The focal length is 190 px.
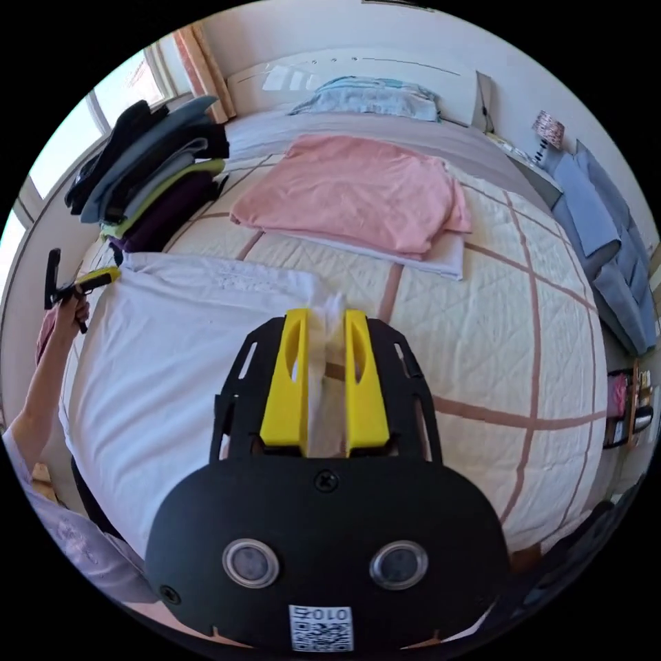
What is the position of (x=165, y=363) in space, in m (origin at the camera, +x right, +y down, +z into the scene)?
(-0.176, 0.029, 0.162)

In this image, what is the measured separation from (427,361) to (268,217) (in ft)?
0.707

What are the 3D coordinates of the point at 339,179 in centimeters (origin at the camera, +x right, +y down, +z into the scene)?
(1.3, -19.7, 19.4)

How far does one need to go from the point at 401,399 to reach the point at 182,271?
0.955ft

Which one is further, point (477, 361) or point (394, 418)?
point (477, 361)

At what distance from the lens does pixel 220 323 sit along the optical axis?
172 millimetres

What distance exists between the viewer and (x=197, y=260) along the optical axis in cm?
21.1

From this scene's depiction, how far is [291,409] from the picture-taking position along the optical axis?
0.068 meters

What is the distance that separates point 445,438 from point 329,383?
10.2 centimetres

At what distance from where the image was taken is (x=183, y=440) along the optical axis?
0.442ft

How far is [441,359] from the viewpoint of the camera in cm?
14.3

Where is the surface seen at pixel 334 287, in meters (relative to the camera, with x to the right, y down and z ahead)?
(0.004, -0.045, 0.173)

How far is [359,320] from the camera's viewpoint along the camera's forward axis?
110mm

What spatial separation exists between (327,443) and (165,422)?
6.45 inches

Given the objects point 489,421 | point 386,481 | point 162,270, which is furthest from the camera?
point 162,270

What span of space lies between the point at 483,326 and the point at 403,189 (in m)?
0.177

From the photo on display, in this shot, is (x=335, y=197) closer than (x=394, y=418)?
No

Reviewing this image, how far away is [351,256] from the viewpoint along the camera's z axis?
0.182 meters

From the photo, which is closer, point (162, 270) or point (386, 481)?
point (386, 481)

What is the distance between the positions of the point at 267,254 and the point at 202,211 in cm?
22.7

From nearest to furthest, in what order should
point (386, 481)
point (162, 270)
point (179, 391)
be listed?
point (386, 481) < point (179, 391) < point (162, 270)

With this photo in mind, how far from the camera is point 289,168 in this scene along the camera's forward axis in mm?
210

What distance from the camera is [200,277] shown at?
0.651 ft
